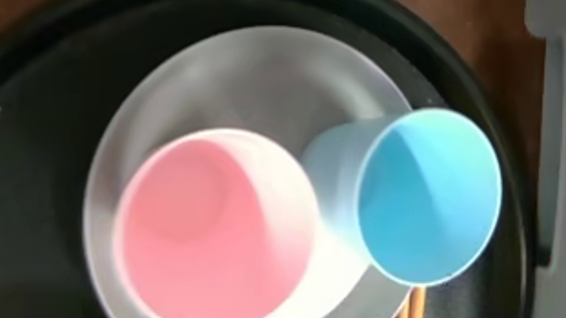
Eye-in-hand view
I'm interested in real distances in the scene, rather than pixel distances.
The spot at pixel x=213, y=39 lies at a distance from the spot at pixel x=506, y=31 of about 7.9 inches.
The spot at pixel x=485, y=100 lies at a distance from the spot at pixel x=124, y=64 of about 8.2 inches.
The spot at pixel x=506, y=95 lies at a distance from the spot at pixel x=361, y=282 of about 6.2 inches.
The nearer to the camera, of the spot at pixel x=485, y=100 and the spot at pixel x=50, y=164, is the spot at pixel x=50, y=164.
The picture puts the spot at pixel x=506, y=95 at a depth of 14.9 inches.
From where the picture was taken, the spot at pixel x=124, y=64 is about 11.4 inches away.
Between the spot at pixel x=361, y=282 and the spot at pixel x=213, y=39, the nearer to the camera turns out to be the spot at pixel x=213, y=39.
